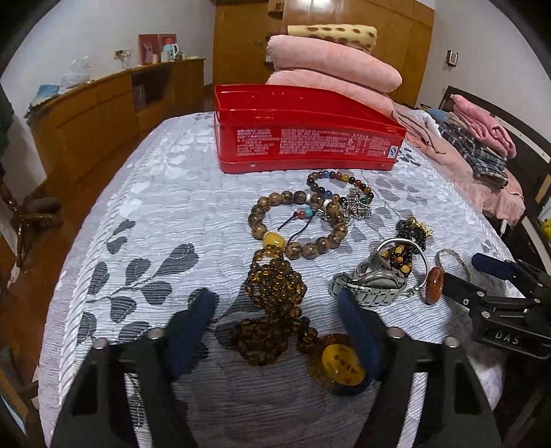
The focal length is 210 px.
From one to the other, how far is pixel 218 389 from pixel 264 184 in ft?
0.57

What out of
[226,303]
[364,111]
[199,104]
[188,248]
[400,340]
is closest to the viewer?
[400,340]

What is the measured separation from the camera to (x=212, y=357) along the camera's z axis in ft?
0.31

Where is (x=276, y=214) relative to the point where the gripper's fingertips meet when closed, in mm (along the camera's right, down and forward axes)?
(1, -52, 43)

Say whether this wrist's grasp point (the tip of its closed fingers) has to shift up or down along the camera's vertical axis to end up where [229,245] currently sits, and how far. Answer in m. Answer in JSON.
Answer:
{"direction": "up", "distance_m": 0.028}

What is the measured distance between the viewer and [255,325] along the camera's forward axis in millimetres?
102

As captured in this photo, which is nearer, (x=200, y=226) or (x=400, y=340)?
(x=400, y=340)

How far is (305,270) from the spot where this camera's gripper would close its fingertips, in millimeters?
25

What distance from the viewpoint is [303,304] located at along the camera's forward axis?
12.2 centimetres

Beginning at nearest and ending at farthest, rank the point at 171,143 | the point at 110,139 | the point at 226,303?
1. the point at 226,303
2. the point at 171,143
3. the point at 110,139

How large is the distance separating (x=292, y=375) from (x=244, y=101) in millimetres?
413

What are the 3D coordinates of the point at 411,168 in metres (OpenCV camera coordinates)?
(0.225, -0.112, 0.288)

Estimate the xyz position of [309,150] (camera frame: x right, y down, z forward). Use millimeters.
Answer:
(36, -90, 214)

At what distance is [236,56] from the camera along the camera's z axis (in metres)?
2.65

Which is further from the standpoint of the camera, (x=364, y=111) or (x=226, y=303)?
(x=364, y=111)

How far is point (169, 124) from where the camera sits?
32.1cm

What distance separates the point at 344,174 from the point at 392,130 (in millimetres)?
96

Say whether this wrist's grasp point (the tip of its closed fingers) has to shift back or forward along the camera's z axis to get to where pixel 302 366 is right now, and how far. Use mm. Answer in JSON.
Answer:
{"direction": "back", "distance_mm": 35}

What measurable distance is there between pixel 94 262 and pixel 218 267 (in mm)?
105

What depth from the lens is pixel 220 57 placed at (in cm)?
267.2

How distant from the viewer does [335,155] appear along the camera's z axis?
226 mm

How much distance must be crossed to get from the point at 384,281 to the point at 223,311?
0.10 meters

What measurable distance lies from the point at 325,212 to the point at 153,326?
0.503 feet

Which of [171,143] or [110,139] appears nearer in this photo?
[171,143]

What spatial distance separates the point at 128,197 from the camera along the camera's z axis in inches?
6.77

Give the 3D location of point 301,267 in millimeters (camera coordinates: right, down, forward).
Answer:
(17, 22, 140)

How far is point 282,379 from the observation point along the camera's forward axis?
3.53 inches
